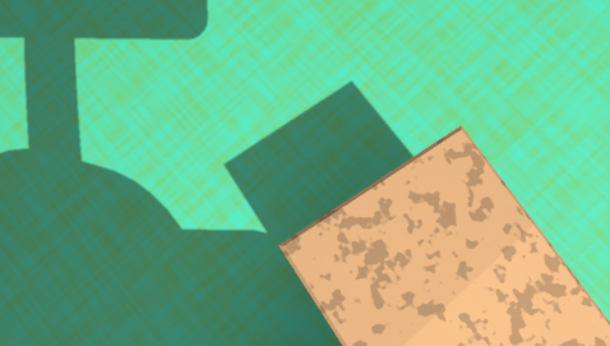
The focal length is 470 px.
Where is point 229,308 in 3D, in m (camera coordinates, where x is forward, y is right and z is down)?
(0.135, -0.023, 0.040)

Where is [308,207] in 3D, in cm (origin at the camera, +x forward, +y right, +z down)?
(13.9, 0.0, 1.0)

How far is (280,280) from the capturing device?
0.446 feet

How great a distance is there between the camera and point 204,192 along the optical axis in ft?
0.463

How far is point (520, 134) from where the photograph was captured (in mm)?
142

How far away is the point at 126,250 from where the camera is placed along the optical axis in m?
0.138

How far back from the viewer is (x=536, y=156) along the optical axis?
0.140 metres

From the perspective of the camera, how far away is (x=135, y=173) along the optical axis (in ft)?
0.468

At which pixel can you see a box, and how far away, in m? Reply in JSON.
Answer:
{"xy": [489, 340], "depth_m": 0.092}

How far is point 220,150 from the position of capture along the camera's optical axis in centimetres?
14.3

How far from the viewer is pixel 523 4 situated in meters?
0.149
